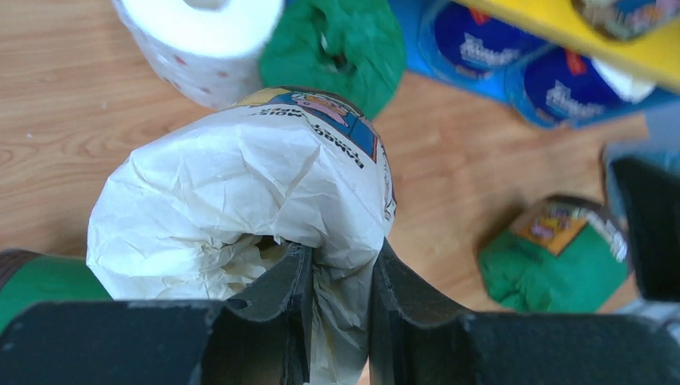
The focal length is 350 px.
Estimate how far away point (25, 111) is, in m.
0.303
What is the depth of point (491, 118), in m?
0.436
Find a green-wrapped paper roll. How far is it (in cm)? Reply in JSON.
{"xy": [553, 264], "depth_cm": 32.6}
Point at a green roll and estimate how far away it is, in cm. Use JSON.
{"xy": [336, 50], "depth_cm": 25.6}
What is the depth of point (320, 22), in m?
0.252
